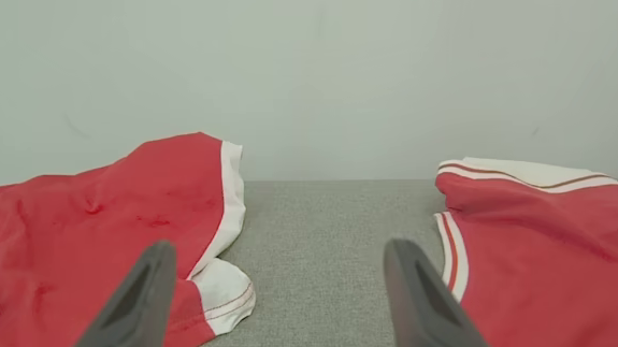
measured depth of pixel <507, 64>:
631mm.
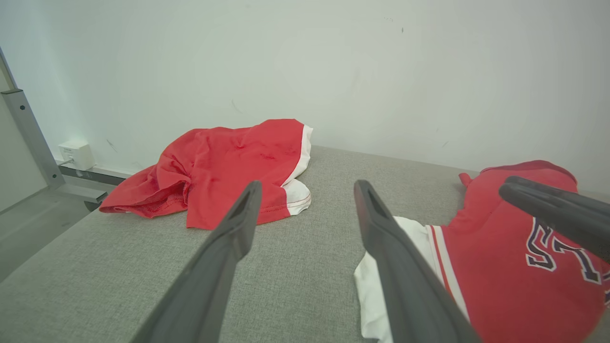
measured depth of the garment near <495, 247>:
239mm.
